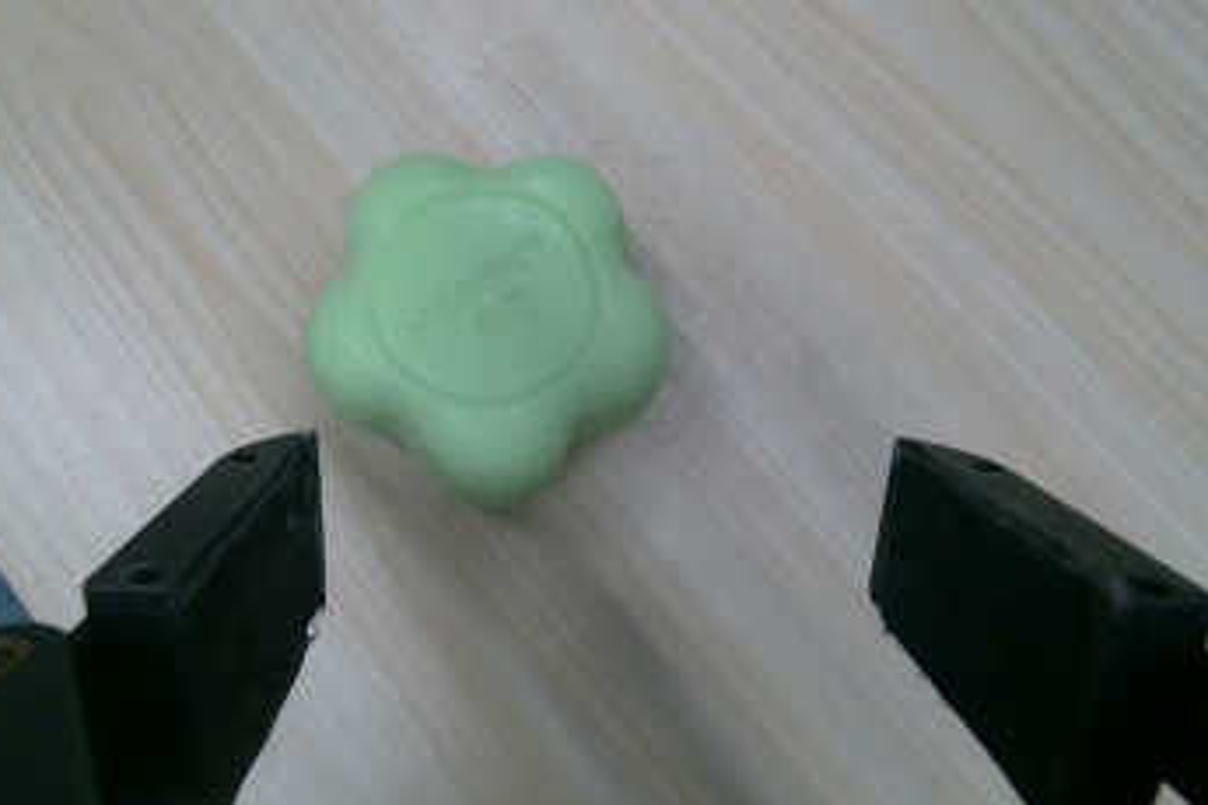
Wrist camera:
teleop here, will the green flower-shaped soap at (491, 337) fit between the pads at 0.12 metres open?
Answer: yes
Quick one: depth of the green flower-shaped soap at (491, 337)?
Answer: 5.0 inches
